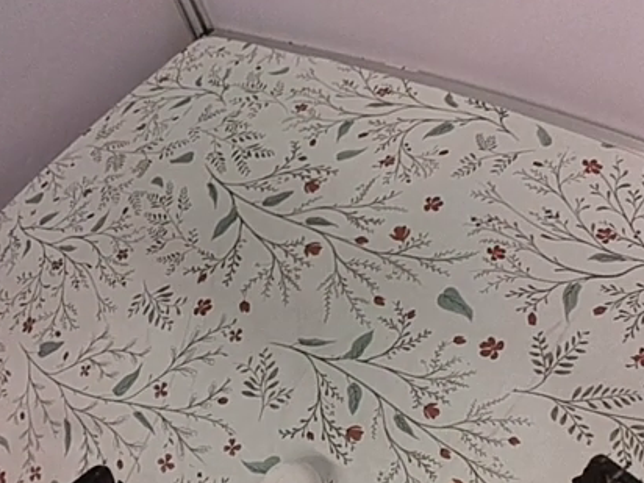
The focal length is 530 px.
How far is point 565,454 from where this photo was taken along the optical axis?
11.41 inches

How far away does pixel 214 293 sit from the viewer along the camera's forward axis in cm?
44.7

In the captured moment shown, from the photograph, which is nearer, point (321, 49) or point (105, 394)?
point (105, 394)

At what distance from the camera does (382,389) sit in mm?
354

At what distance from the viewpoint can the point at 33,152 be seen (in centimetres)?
70.6

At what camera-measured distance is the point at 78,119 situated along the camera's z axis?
74.3cm

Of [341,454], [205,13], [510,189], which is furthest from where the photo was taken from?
[205,13]

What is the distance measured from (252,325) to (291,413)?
8.4cm

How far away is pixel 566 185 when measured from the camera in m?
0.415

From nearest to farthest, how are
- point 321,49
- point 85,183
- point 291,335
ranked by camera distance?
1. point 291,335
2. point 85,183
3. point 321,49

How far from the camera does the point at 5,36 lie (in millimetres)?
603

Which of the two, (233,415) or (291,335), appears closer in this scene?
(233,415)

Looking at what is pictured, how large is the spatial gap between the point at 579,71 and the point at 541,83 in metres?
0.047

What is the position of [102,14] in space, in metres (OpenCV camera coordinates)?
(-0.330, -0.334, 0.700)

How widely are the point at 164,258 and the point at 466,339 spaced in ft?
0.938

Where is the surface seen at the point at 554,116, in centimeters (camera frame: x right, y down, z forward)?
(22.1, -11.9, 46.7)

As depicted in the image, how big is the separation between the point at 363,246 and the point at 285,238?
0.237 feet

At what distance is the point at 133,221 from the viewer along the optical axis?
1.769 ft

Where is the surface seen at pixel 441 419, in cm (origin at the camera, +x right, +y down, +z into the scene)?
(7.7, 11.7, 32.9)

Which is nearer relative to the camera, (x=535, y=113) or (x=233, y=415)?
(x=233, y=415)

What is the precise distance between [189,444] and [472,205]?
0.292 meters

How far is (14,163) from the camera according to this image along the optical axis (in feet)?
2.260

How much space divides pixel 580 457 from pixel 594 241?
0.169m
